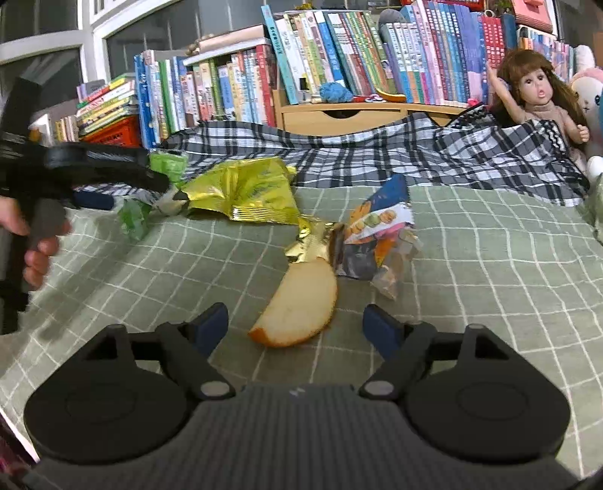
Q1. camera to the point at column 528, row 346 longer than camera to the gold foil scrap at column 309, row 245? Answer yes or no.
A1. No

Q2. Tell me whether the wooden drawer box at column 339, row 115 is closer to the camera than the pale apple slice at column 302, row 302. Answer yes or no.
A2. No

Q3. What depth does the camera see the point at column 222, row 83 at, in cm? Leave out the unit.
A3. 56.3

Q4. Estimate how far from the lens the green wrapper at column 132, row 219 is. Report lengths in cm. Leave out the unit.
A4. 26.4

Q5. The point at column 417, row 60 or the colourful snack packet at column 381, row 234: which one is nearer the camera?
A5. colourful snack packet at column 381, row 234

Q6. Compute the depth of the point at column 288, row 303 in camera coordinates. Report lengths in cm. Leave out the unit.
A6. 16.3

